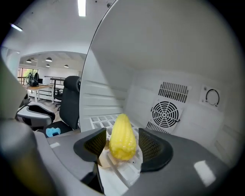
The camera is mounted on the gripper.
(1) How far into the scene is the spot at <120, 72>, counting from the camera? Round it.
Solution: 8 inches
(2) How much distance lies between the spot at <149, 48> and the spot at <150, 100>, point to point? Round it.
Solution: 6 inches
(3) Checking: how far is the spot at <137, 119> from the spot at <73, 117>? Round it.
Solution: 28 inches
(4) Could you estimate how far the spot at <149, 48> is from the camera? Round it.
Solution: 4 inches
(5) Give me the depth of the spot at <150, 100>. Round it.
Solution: 8 inches
